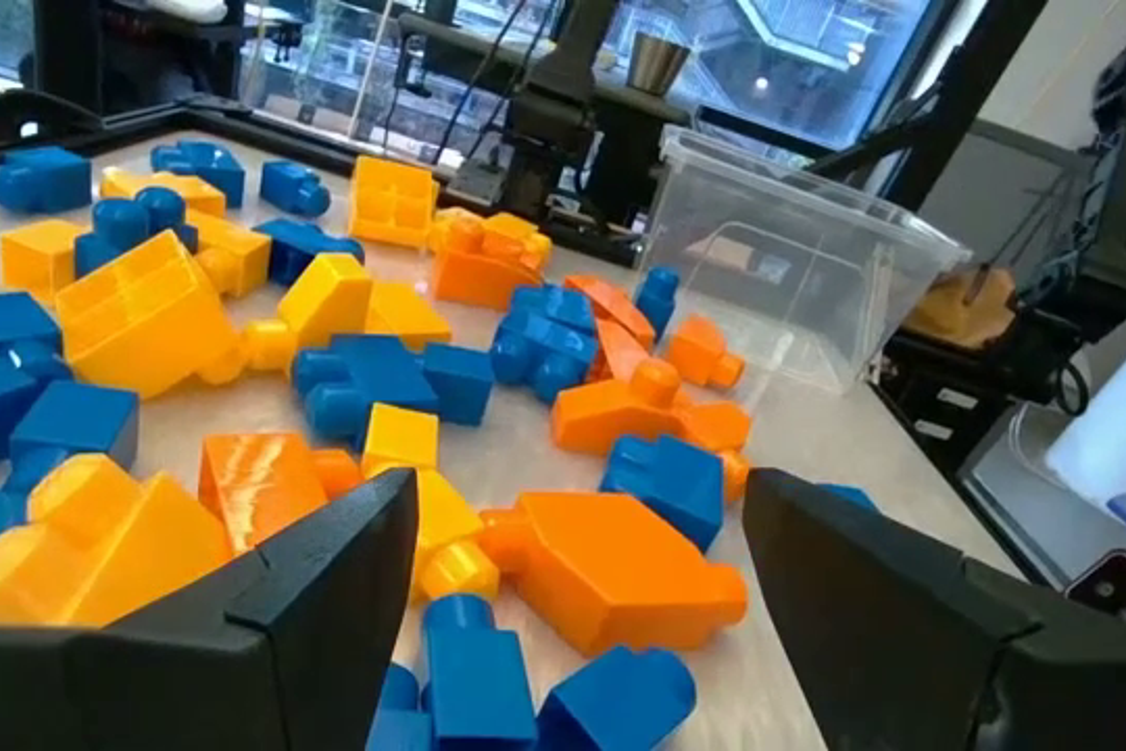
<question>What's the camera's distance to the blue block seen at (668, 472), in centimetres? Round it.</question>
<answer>34</answer>
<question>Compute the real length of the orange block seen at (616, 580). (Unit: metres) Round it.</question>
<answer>0.10</answer>
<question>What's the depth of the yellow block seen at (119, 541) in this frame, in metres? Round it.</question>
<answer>0.19</answer>
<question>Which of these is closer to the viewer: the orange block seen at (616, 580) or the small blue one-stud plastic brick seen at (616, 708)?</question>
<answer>small blue one-stud plastic brick</answer>
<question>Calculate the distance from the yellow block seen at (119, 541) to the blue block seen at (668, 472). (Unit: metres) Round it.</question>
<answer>0.25</answer>
